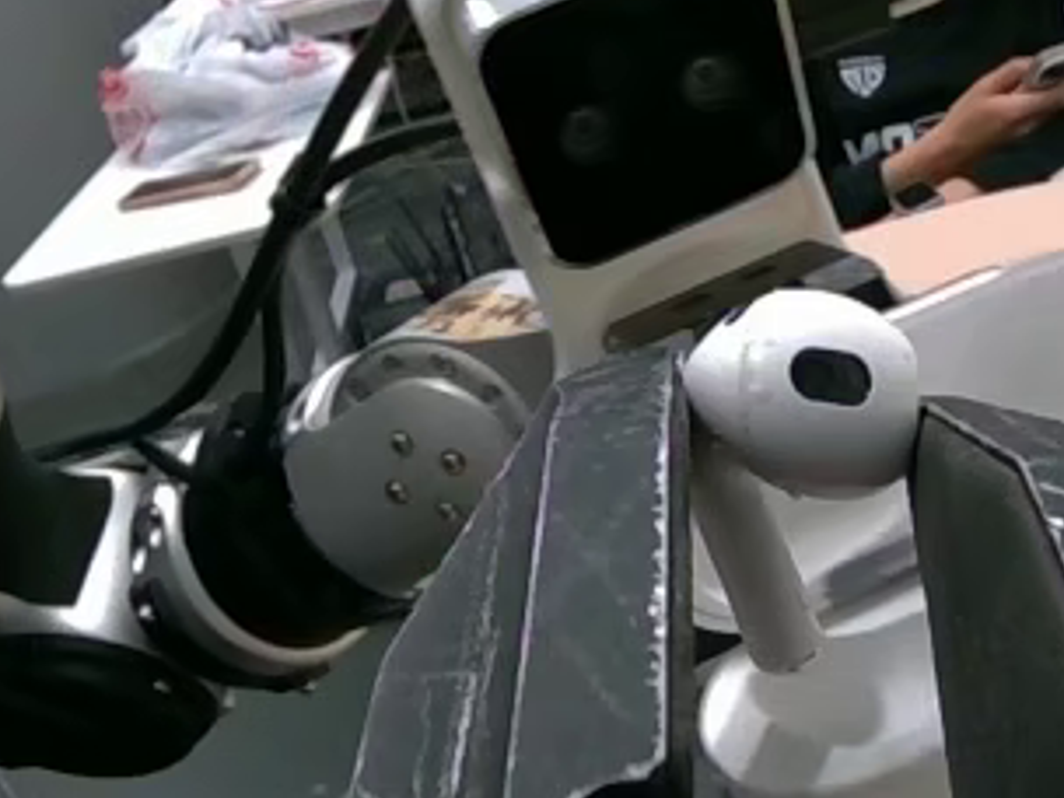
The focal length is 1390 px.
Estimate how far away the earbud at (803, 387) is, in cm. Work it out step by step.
Physical size ≈ 1.5 cm
Edge pixels: (803, 292), (803, 495)
Size in the image = 495 - 292 = 203 px
Distance = focal length * physical size / size in the image = 1390 * 1.5 / 203 = 10.3 cm
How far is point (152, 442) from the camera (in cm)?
34.0
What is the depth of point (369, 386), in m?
0.289
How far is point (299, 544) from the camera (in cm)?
30.9
